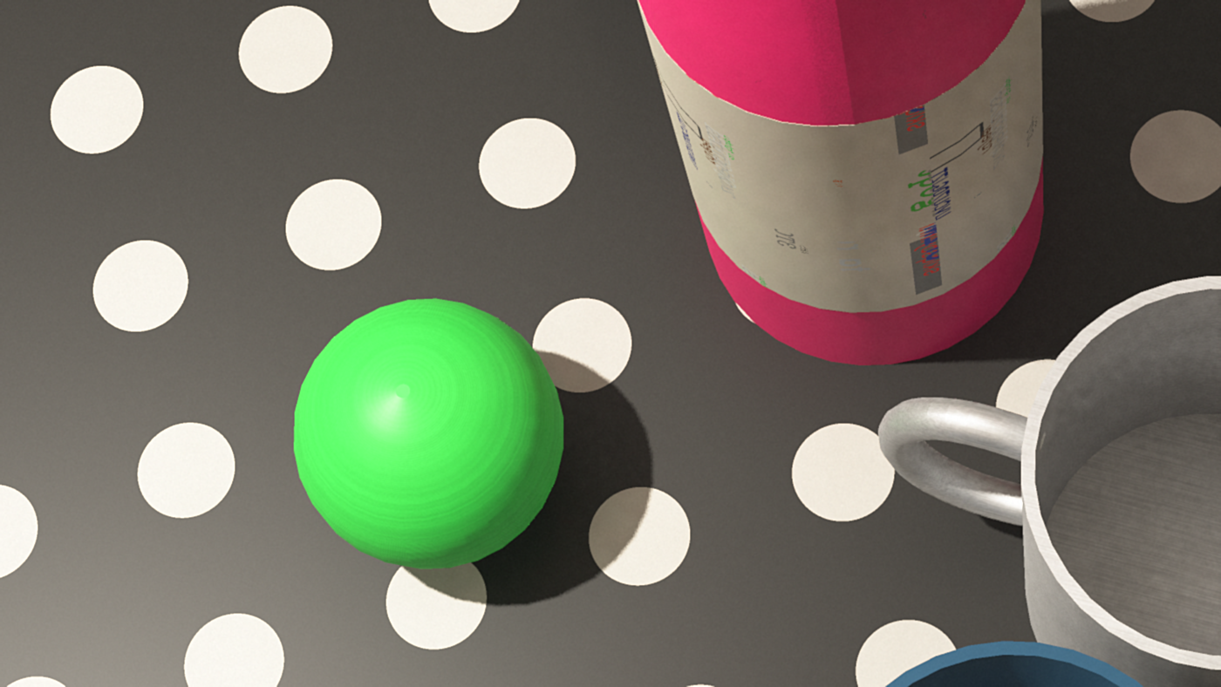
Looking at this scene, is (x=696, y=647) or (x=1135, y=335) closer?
(x=1135, y=335)

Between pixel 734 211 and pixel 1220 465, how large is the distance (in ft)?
0.473

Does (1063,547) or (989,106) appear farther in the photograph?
(1063,547)

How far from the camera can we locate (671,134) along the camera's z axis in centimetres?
84.9

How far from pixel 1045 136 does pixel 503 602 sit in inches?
7.30

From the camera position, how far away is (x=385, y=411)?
0.763 meters

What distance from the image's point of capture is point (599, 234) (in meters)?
0.842

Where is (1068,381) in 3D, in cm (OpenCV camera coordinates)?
(10.4, 0.9, 72.6)

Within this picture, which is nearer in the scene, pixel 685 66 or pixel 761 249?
pixel 685 66

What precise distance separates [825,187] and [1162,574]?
0.150 metres

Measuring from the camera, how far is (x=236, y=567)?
825 mm

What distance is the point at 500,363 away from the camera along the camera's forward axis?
0.773 meters

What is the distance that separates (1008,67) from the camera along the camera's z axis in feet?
2.273

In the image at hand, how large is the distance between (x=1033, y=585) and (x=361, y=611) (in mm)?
177

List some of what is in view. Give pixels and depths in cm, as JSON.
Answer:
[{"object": "mug", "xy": [1105, 484], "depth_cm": 79.8}]

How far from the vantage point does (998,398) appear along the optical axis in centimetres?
81.3

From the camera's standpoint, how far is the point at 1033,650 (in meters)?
0.693

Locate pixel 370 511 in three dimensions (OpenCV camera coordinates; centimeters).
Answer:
(-5.7, 4.0, 76.9)
